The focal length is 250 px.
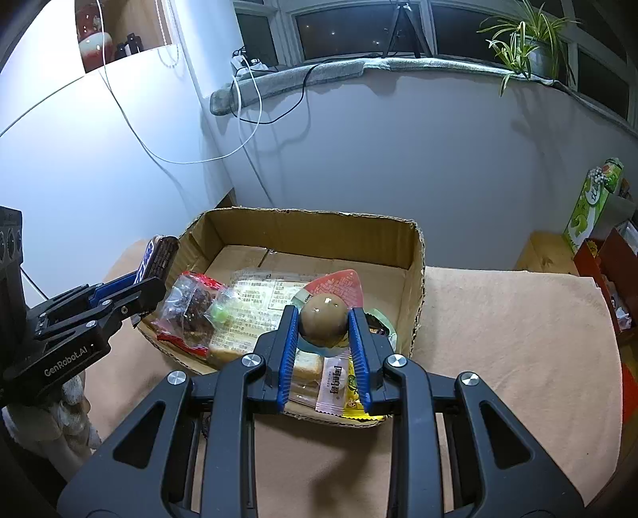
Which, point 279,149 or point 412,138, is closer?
point 412,138

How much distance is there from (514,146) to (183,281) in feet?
2.25

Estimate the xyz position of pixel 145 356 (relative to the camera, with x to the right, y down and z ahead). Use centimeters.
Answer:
(-21.1, 12.7, 22.1)

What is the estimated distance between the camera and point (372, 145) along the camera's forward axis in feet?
1.79

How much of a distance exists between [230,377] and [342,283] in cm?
8.9

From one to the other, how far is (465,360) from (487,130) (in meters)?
0.51

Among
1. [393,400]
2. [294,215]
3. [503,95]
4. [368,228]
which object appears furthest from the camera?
[503,95]

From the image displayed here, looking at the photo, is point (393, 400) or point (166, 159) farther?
point (166, 159)

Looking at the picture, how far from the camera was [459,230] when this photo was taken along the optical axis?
0.63 meters

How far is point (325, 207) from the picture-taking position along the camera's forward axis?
719mm

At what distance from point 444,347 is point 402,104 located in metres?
0.49

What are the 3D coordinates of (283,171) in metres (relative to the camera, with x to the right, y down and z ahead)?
(-0.105, -0.227, 0.671)

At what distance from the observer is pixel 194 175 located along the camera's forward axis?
0.59 m

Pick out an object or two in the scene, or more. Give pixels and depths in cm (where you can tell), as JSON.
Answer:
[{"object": "plant", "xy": [526, 44]}, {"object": "pink stick", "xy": [331, 383], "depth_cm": 15.2}, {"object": "peach-coloured cloth", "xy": [518, 339], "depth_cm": 16.3}, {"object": "red-edged packet", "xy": [191, 311], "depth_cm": 19.2}, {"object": "packaged brown egg", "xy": [324, 319], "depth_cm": 11.3}]

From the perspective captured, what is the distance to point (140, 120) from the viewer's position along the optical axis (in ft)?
1.27

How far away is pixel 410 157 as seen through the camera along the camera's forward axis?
534 millimetres

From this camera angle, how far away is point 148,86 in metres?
0.37

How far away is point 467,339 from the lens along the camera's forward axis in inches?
7.11
